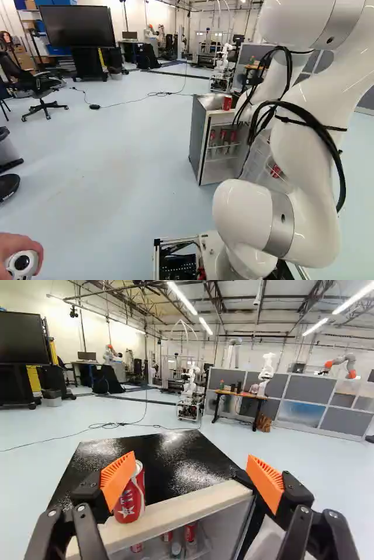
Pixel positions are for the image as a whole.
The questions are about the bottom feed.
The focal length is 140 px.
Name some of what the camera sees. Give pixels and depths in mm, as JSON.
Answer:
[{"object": "can", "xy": [132, 499], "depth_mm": 253}, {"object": "fridge", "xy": [172, 458], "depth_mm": 467}]

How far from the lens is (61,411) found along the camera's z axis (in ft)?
9.931

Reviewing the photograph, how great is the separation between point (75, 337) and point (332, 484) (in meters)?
8.386

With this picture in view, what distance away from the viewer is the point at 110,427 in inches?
98.02

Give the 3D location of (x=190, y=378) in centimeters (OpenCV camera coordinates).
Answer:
(-5.7, -96.4, 280.6)

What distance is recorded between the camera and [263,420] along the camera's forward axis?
3.074 metres

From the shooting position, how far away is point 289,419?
3.225 meters

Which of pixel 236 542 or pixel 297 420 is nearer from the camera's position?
pixel 236 542

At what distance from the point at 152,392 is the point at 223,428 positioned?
443.5cm

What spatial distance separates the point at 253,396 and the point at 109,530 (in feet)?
10.098

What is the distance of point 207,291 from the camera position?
5.009 m

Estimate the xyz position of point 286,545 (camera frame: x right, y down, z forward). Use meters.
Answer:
(0.056, 0.071, 0.082)

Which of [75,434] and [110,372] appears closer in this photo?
[75,434]

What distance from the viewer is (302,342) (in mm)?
6315

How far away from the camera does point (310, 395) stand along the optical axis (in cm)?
292.3

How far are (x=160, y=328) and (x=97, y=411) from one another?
6.578 meters

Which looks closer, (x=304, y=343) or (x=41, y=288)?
(x=41, y=288)

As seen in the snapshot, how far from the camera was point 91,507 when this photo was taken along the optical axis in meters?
0.107
